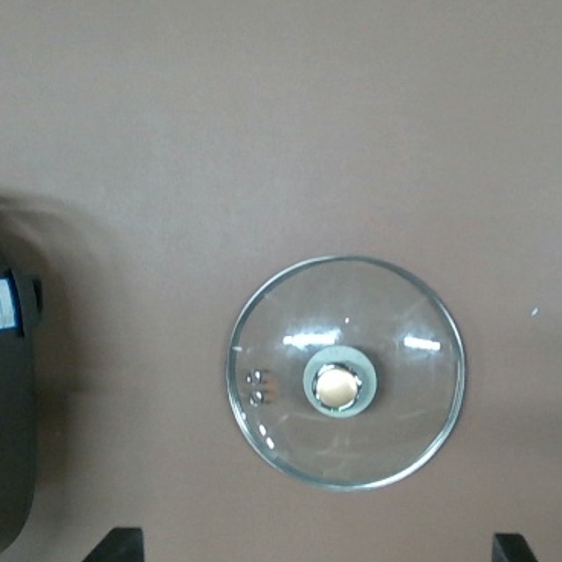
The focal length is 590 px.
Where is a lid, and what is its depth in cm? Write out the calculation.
Position in the image: (345, 365)
Edges: (228, 373), (463, 373)
Size in the image = 463 - 228 = 235 px
Physical size ≈ 23.9 cm
Depth = focal length · physical size / size in the image = 590 · 23.9 / 235 = 60.0 cm
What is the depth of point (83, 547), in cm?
64.8
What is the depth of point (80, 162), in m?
0.594
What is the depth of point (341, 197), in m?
0.581
